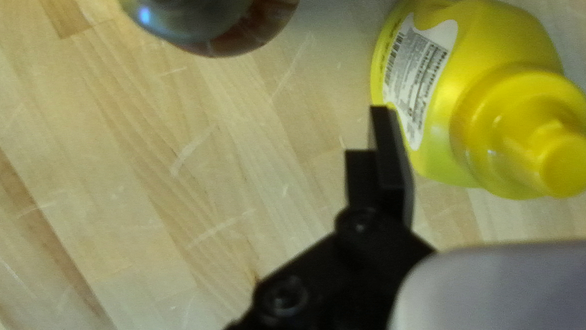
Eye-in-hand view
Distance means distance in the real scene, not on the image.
Between the spot at <509, 317> and the spot at <110, 64>, how far is it? Answer in a sentence.
A straight line from the spot at <110, 64> to the spot at <509, 317> would be 9.6 inches long.
Guess how far the spot at <509, 317> is from the lens. Answer in a sentence.
The depth of the spot at <509, 317> is 3.1 inches.
How far does the spot at <541, 158> sit from the spot at <427, 155>? Answer in a sentence.
The direct distance between the spot at <427, 155> and the spot at <541, 158> works out to 2.1 inches.
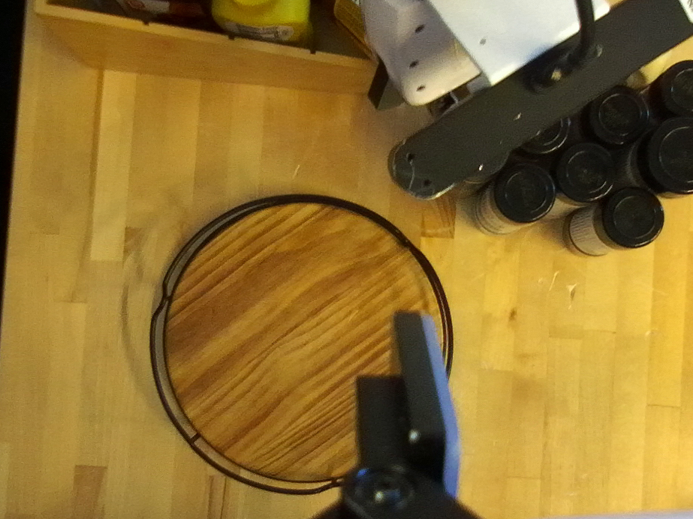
Between the spot at <568, 450> and the spot at <193, 369>, how far is it? Answer in a sentence.
A straight line from the spot at <193, 369> to the spot at <568, 450> would be 12.7 inches long.
Guess how far the spot at <193, 369> is from the lens. Answer in a sentence.
The depth of the spot at <193, 369> is 25.3 inches.
How far does the spot at <619, 222> sit from the spot at <425, 59>? Answer in a sentence.
The direct distance between the spot at <425, 59> and the spot at <619, 222> works out to 8.9 inches.
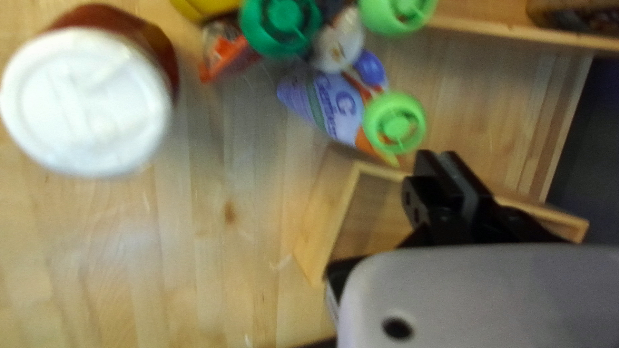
Between the green-capped purple pouch located at <336, 107> and the spot at <242, 57>, how far is it? Answer in a sentence.
A straight line from the spot at <242, 57> to the green-capped purple pouch located at <336, 107> would be 2.8 inches long.
Guess how far the green-capped purple pouch located at <336, 107> is from the lens. Answer in a sentence.
The depth of the green-capped purple pouch located at <336, 107> is 8.6 inches.
How far does the spot at <26, 318> sit from the spot at <338, 56>? Answer in a sentence.
The direct distance between the spot at <338, 56> and the spot at <26, 318> works out to 12.8 inches.
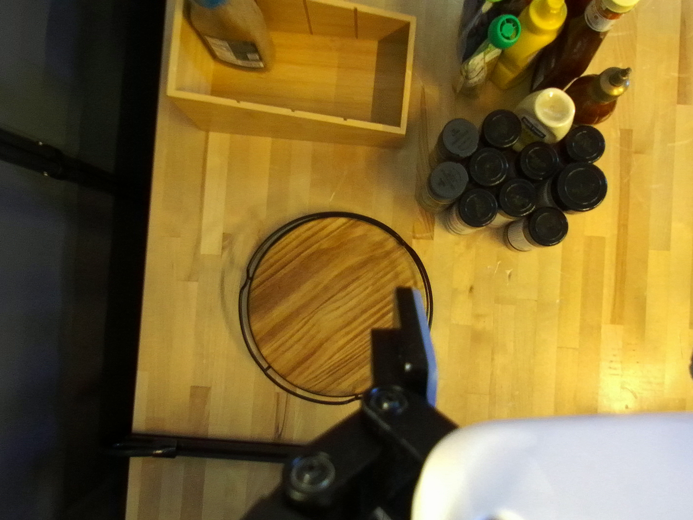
Between the yellow squeeze bottle located at <529, 44> and the amber squeeze bottle located at <594, 96>, how far is it? Answer in a sentence.
A straight line from the amber squeeze bottle located at <594, 96> to the yellow squeeze bottle located at <529, 44> would be 3.7 inches long.
Guess how far the spot at <270, 187> is from the lens. Answer in a sentence.
The depth of the spot at <270, 187> is 26.8 inches.
How far does the cream-capped bottle located at <546, 113> sit from the spot at <270, 187>? Answer in a sentence.
The direct distance between the spot at <270, 187> and the cream-capped bottle located at <546, 113> works out to 13.8 inches.
